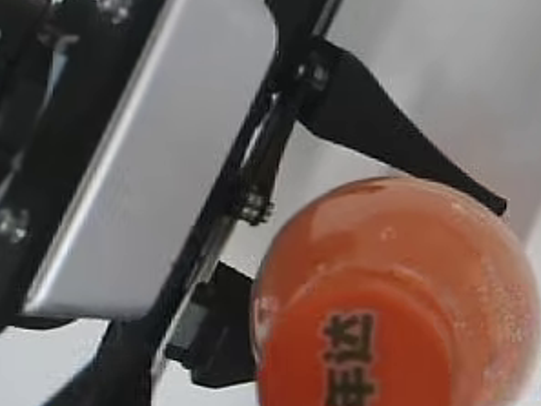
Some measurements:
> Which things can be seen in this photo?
A shiny rounded orange object with dark characters on it, black gripper parts, some screws and a light grey panel are in view.
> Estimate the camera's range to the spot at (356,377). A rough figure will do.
about 125 mm
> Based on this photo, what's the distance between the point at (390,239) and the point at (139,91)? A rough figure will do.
about 52 mm
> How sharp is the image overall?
Somewhat soft and blurry
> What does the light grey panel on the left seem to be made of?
It seems to be made of smooth metal or plastic.
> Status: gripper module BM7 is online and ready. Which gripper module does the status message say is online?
The status message says gripper module BM7 is online.
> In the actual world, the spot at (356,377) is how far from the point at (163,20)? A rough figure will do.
about 75 mm
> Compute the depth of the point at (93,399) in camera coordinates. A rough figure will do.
about 101 mm
